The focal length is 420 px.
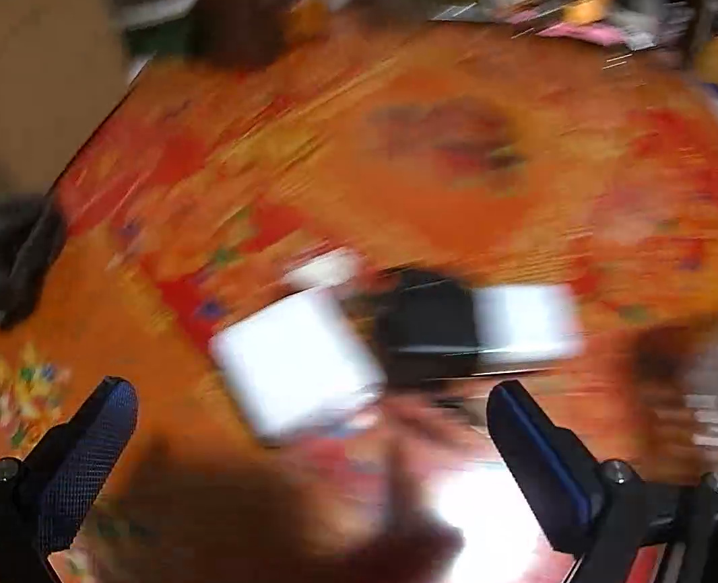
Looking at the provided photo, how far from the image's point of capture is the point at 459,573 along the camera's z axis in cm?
15.7

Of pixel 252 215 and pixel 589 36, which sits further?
pixel 589 36

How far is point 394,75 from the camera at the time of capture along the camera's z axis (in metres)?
0.367

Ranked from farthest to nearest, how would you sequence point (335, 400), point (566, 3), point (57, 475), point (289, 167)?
point (566, 3)
point (289, 167)
point (335, 400)
point (57, 475)

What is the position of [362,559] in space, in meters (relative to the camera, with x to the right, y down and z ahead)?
(0.005, 0.124, 0.162)

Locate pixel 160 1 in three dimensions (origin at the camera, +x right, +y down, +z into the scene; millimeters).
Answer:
(-233, -351, 368)

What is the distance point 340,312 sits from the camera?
0.195m

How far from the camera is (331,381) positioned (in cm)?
17.3

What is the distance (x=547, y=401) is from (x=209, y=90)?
1.307ft

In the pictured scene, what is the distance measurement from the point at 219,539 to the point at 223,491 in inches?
1.00

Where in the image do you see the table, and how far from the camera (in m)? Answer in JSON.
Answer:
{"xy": [459, 159], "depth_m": 0.299}

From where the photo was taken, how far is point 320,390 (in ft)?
0.563

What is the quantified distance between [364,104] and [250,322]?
0.790ft

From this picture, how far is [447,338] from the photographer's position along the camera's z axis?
0.596ft

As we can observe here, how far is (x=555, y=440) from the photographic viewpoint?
82 mm

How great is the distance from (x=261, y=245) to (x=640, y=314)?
0.831 ft

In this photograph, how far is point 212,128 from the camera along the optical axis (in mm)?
327

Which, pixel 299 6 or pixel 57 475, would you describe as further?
pixel 299 6
